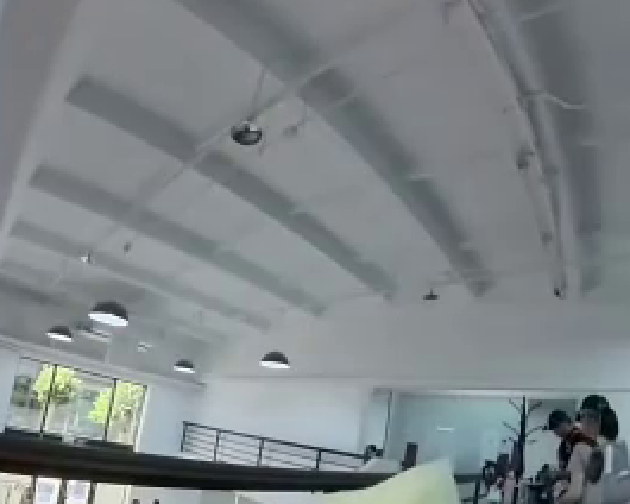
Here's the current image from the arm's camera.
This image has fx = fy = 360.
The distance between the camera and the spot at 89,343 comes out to 15.4 feet.
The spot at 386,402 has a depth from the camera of 17.6 feet.
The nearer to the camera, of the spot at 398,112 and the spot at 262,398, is the spot at 398,112.
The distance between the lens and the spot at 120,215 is 13.3 feet.
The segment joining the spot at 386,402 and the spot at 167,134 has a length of 15.5 feet.
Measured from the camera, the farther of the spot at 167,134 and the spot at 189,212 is the spot at 189,212.
